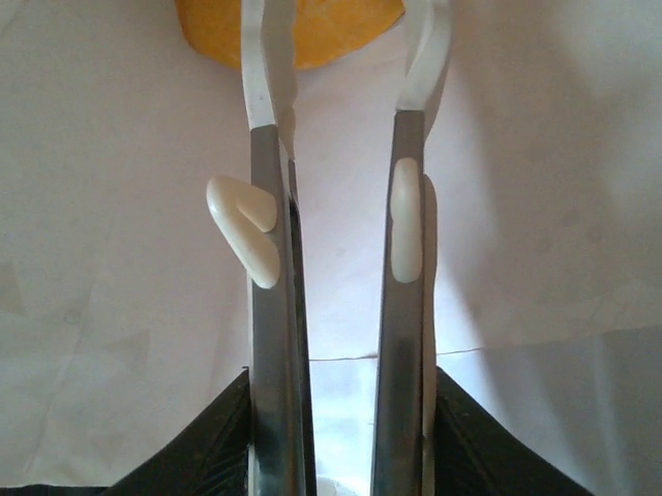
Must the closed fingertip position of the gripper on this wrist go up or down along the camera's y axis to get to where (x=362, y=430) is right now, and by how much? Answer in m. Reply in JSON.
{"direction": "down", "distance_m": 0.062}

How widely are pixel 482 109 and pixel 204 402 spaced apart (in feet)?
0.803

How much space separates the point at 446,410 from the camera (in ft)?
0.247

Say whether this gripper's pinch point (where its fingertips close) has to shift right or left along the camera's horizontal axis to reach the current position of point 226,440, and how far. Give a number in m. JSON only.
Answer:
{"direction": "left", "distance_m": 0.021}

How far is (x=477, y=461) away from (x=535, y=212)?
0.418 ft

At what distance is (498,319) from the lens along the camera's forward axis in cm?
17.1

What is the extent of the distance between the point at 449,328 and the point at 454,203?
5.8 cm

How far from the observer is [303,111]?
0.251 m

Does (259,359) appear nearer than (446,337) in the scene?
Yes

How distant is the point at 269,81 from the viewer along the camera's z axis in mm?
104

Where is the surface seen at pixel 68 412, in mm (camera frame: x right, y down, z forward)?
(-152, 93, 229)

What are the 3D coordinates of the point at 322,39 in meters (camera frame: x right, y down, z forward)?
(-0.006, -0.115, 0.216)

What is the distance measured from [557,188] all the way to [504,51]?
0.066 metres

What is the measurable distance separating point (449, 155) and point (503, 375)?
0.101 m

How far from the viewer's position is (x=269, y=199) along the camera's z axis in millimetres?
90

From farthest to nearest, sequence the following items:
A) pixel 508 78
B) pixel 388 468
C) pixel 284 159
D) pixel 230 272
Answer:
pixel 230 272 > pixel 508 78 > pixel 284 159 > pixel 388 468

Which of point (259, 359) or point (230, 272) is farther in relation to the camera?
point (230, 272)

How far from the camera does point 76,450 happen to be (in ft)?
0.698

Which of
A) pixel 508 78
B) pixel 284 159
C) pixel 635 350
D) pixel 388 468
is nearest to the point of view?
pixel 388 468

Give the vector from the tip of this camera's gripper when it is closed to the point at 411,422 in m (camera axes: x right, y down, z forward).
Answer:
(0.013, 0.000, -0.021)

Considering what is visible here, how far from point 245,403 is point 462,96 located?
16.5cm

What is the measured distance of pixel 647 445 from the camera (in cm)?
13.7

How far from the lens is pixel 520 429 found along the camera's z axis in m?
0.163

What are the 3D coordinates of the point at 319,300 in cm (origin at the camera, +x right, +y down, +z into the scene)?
(-0.8, 2.8, 23.5)

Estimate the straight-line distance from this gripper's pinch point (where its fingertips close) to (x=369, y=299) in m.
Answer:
0.119

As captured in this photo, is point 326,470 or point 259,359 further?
point 326,470

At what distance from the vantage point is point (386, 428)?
0.250ft
